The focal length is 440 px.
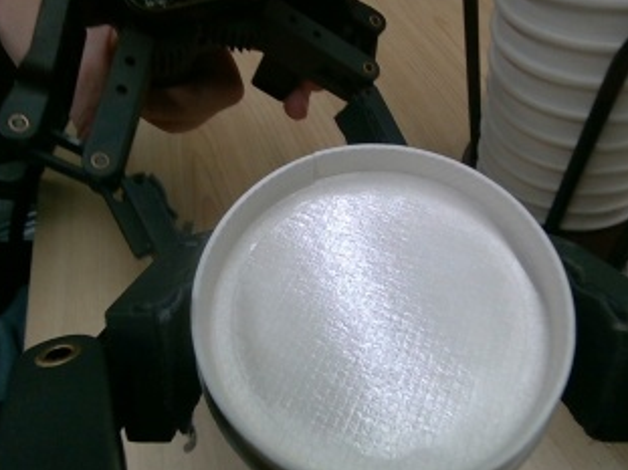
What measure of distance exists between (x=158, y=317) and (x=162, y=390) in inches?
0.47

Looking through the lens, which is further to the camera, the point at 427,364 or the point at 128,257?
the point at 128,257

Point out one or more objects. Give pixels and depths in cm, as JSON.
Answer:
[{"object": "upturned white paper cup", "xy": [380, 317], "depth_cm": 7.9}]

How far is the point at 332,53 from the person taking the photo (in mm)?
163

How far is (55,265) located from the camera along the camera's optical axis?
0.294 m

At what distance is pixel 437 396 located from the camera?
0.071 metres

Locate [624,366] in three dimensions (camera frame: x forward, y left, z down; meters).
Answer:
(0.066, -0.049, 0.021)

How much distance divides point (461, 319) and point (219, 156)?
0.269 meters

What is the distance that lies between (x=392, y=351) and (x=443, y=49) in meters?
0.320

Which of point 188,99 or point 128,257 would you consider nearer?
point 188,99

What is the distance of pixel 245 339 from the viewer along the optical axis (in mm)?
78

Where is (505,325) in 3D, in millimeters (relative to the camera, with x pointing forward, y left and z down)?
(77, -34, 16)

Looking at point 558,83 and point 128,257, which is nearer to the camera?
point 558,83

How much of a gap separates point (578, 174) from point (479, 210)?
0.114 meters

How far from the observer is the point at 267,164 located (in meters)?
0.304

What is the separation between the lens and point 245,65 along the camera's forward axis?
38.2 centimetres

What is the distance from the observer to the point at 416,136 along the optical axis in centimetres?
28.8

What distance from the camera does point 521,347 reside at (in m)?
0.075
